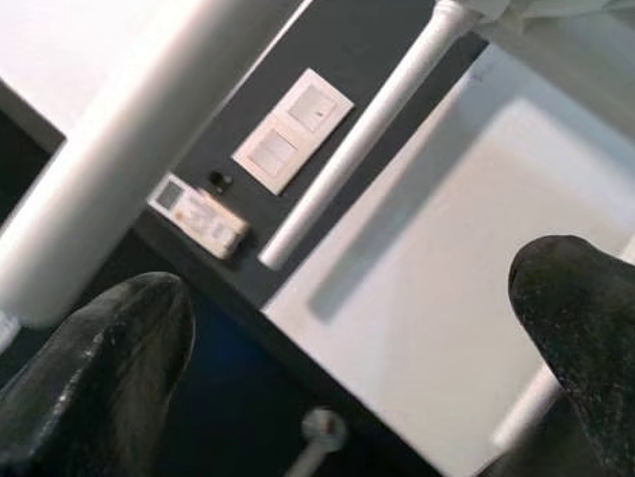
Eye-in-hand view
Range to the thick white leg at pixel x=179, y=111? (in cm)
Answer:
~17.0 cm
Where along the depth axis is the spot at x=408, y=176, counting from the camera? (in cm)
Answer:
~66.3 cm
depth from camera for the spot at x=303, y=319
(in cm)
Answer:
~68.5 cm
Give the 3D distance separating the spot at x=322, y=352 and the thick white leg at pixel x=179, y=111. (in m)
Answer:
~0.543 m
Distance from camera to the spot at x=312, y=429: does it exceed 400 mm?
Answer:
yep
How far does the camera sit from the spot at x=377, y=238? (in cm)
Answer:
~66.8 cm
